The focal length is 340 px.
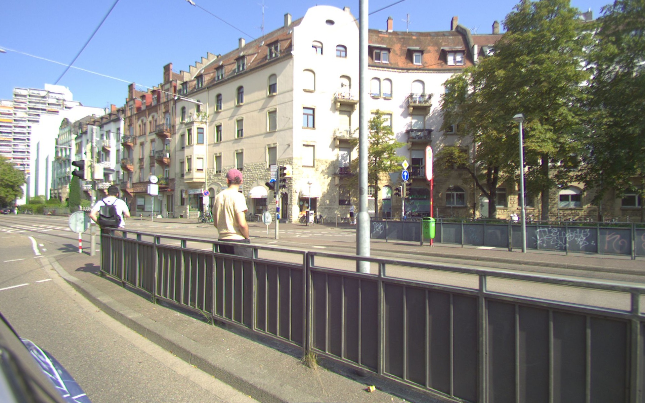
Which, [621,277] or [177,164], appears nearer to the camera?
[621,277]

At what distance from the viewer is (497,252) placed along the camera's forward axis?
1028cm

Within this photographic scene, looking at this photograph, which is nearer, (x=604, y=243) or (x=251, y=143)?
(x=604, y=243)

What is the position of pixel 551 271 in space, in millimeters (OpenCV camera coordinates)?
(5526, 1634, 7912)

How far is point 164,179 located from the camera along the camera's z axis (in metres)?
44.8

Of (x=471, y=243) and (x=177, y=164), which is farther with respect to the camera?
(x=177, y=164)

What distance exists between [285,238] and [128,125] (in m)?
48.3

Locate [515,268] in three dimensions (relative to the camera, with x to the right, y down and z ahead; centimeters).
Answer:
(491, 165, 830)

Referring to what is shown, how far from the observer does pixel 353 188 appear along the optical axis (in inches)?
1155

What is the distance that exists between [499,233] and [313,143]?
22355mm

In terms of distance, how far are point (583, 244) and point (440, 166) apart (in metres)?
19.8

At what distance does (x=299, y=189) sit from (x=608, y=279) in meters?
24.9

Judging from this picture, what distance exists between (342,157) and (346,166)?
3.06 feet

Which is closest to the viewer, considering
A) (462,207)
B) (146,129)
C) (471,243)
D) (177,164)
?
(471,243)

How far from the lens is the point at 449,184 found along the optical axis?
33271 millimetres

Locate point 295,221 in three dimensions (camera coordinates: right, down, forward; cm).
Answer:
(-201, 182, 3028)

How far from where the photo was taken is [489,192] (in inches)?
1299

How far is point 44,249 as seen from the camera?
12479 millimetres

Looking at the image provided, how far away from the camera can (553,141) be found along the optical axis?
55.2ft

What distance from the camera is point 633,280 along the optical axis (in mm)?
6987

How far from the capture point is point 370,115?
2675 mm

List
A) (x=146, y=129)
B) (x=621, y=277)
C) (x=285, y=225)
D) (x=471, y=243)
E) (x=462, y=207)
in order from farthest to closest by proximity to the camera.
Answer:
(x=146, y=129) > (x=462, y=207) > (x=285, y=225) > (x=471, y=243) > (x=621, y=277)

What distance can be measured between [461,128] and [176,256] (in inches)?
1007
